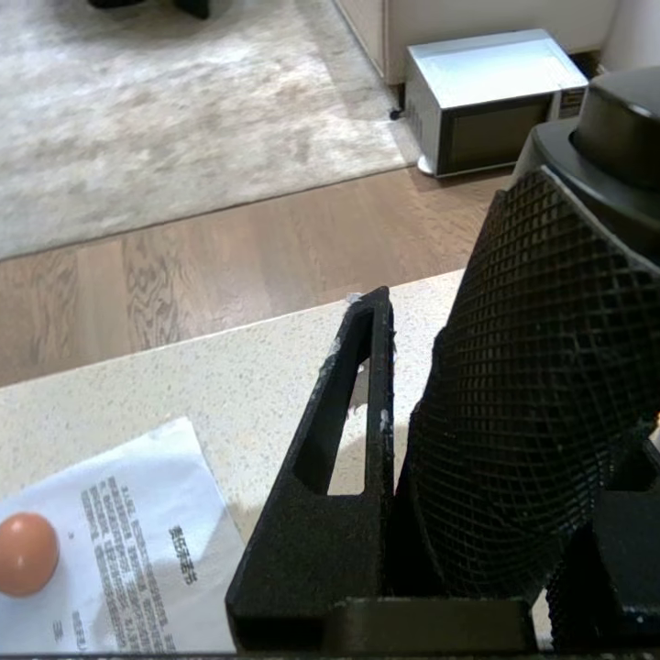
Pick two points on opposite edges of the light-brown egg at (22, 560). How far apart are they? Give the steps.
Physical size ≈ 5.8 cm
Endpoints: (22, 512), (22, 596)
Size in the image = 596 − 512 = 84 px
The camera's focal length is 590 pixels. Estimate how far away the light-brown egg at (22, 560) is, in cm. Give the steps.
Distance = focal length × physical size ÷ size in the image = 590 × 5.8 ÷ 84 = 40.7 cm
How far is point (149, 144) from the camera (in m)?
2.125
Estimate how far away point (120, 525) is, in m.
0.467
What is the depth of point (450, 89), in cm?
183.5
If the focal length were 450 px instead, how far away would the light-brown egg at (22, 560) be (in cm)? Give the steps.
Distance = focal length × physical size ÷ size in the image = 450 × 5.8 ÷ 84 = 31.1 cm
